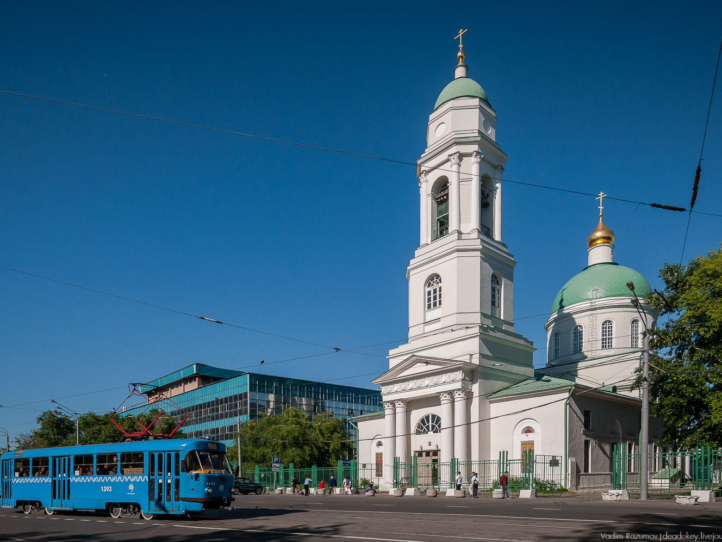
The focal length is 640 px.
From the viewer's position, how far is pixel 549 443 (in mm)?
35570

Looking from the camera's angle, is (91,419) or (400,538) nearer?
(400,538)

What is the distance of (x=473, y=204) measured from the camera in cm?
4313

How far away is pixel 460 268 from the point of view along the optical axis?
137 ft

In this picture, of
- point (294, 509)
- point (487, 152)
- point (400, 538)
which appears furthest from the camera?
point (487, 152)

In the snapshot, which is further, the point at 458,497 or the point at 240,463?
the point at 240,463

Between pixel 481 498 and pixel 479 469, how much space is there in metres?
8.02

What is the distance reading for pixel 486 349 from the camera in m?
40.3

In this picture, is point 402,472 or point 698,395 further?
point 402,472

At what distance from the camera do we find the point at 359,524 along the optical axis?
1525 cm

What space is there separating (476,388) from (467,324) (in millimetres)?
4147

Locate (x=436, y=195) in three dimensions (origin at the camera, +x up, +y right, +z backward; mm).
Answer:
(5386, 5379, -45984)

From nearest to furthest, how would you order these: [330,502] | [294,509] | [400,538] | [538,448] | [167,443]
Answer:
[400,538], [167,443], [294,509], [330,502], [538,448]

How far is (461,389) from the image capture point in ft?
127

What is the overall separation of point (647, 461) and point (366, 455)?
2513 cm

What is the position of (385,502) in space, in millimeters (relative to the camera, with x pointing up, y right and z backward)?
(-9892, 1036, -27533)

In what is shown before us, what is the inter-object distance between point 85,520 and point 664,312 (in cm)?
3057

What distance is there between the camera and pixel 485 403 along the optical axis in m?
39.6

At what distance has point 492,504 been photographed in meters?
23.7

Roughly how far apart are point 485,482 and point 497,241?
1604 centimetres

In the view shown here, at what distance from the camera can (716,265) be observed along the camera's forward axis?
3069cm

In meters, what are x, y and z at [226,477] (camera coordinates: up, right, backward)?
(-6.18, -4.03, -19.13)

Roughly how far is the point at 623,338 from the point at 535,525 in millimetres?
40239
